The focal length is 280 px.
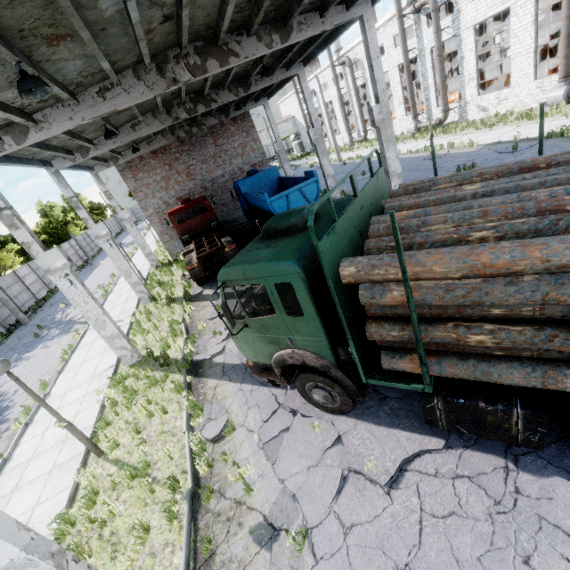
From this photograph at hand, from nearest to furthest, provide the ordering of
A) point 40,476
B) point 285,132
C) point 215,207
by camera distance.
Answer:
1. point 40,476
2. point 215,207
3. point 285,132

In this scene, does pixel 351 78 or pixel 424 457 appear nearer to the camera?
pixel 424 457

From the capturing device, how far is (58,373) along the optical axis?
12.8 metres

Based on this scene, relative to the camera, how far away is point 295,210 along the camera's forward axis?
5184 mm

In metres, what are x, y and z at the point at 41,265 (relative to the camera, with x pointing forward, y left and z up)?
(9.03, 7.72, 0.61)

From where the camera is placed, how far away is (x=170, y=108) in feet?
44.9

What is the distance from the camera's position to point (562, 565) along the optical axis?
3.28 meters

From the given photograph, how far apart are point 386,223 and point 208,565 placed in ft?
19.5

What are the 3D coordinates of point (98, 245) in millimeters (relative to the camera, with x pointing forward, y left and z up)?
(50156, 32837, 6975)

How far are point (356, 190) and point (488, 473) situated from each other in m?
4.67

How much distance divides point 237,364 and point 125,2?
843 centimetres

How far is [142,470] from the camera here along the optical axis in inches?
254

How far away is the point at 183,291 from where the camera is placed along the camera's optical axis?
15.5 metres

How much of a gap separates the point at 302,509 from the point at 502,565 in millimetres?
2687

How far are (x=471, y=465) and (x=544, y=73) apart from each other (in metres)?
32.8

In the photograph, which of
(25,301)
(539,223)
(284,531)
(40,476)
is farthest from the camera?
(25,301)

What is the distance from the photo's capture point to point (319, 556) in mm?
4137

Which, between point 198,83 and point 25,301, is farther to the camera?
point 25,301

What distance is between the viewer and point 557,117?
57.6 feet

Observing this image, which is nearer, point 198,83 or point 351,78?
point 198,83

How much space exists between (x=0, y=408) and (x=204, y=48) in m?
16.0

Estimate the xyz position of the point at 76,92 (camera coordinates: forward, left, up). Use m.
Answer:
(7.95, 5.83, 5.38)

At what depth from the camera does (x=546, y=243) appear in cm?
243
